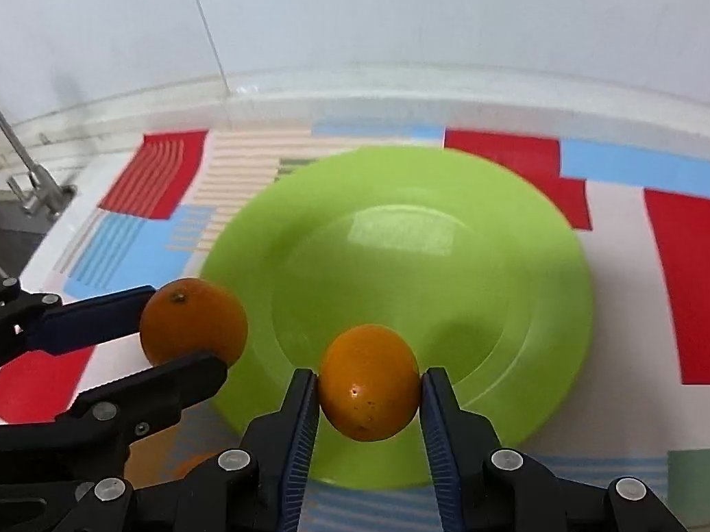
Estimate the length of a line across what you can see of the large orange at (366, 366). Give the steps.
True size ~ 3.3 cm
Edges: (362, 325), (374, 440)
Apparent size = sqrt((374 - 362)**2 + (440 - 325)**2) = 116 px
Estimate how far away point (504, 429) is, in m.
0.165
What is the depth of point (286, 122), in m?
0.328
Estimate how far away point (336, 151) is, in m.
0.309
